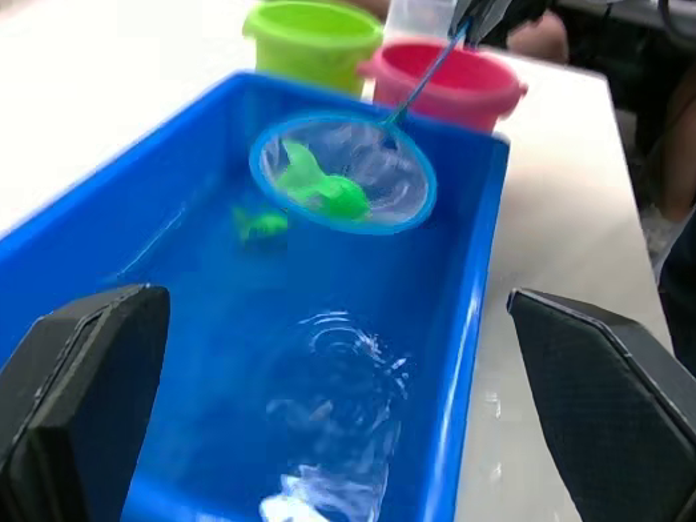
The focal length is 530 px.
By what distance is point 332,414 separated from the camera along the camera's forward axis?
22.9 centimetres

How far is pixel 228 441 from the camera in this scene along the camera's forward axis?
214 mm

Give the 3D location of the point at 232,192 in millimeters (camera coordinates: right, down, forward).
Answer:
(-79, -46, 355)

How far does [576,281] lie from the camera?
36.2cm

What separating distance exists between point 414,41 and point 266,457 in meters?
0.337

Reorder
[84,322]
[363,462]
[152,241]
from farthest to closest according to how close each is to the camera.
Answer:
[152,241]
[363,462]
[84,322]

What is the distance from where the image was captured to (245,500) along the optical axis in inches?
7.76

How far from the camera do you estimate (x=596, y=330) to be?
2.93 inches

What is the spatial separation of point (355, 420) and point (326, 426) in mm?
13

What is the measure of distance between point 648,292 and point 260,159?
0.286 m

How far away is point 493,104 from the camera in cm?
33.0

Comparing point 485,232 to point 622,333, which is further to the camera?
point 485,232

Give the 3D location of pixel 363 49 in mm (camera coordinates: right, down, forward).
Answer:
(11, -158, 398)

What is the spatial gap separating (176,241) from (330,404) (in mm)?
142

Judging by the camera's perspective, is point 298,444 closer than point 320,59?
Yes

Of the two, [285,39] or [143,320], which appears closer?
[143,320]

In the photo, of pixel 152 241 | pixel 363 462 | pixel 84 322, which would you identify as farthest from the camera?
pixel 152 241

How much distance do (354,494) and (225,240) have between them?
0.563 feet

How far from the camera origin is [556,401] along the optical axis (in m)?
0.083

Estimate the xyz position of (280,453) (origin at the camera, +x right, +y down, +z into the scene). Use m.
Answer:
(-0.028, 0.078, 0.212)

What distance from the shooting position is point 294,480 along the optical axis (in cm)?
20.5

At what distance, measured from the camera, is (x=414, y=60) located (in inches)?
16.68

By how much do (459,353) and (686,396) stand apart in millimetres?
131
